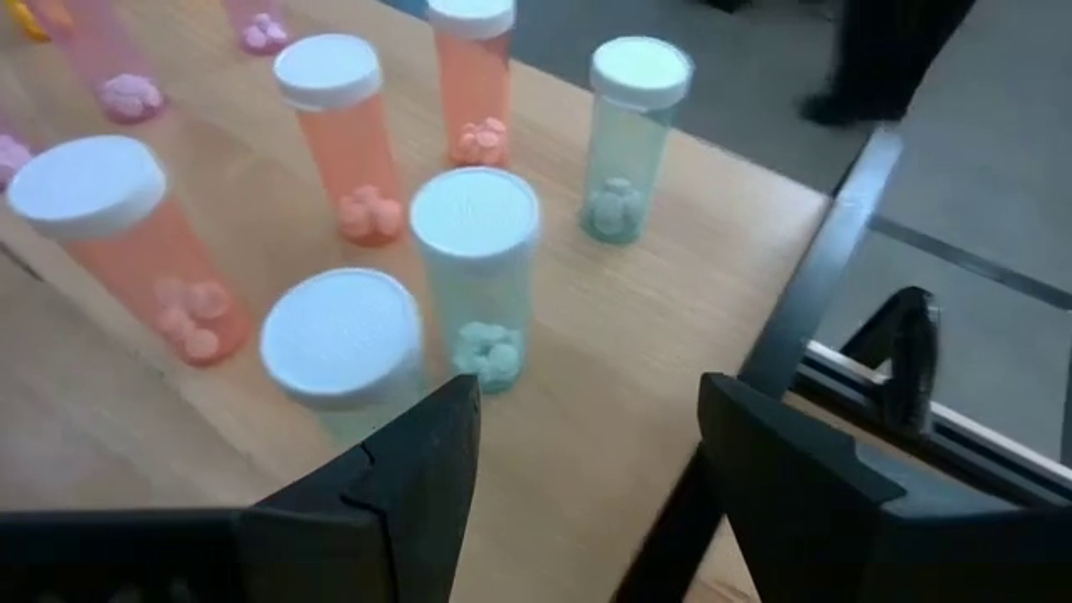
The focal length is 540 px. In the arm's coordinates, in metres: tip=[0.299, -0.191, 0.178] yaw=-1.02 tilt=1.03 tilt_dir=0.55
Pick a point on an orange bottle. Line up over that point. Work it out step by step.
Orange bottle: pixel (87, 191)
Where the gripper would land: (585, 471)
Gap right in the image ≈ -0.105 m
Gap up in the image ≈ 0.032 m
Image right, in the arm's axes = (cos(yaw), sin(yaw)) = (cos(-1.02), sin(-1.02)) = (0.523, -0.852)
Image up, in the arm's axes = (-sin(yaw), cos(yaw)) = (0.852, 0.523)
Move = gap right × image right + gap up × image up = -0.105 × (0.523, -0.852) + 0.032 × (0.852, 0.523) = (-0.028, 0.106) m
Target = tip + move = (0.299, -0.191) + (-0.028, 0.106) = (0.271, -0.085) m
Distance to move = √((-0.028)² + 0.106²) = 0.110 m
Lined up to begin with (within 0.02 m)? 0.110 ≥ 0.02, so no
